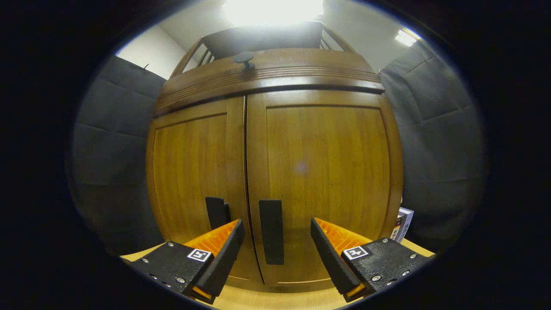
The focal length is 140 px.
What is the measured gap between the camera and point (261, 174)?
0.206m

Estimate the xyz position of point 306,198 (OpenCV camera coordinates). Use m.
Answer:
(0.046, 0.069, 0.196)

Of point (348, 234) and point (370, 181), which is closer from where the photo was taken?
point (348, 234)

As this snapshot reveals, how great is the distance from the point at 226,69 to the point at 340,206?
0.382 m

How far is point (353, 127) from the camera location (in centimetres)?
19.5

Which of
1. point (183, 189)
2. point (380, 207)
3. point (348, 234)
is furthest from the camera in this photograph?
point (183, 189)

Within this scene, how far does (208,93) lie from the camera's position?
0.226 meters

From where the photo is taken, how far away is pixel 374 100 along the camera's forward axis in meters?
0.193

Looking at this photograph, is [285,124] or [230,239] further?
[285,124]

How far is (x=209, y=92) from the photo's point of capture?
226 mm

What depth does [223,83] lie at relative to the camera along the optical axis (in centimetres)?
22.6

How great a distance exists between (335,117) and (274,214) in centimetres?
19.4

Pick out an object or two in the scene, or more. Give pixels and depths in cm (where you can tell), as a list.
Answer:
- round dark knob (244, 57): 19.2 cm
- small box (402, 224)

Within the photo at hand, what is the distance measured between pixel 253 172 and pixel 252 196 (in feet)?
0.139

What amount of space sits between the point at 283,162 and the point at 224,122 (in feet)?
0.424

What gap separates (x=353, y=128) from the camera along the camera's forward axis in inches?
7.68

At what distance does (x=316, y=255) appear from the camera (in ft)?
0.612

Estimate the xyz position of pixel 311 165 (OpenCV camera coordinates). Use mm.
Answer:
(52, 12, 199)
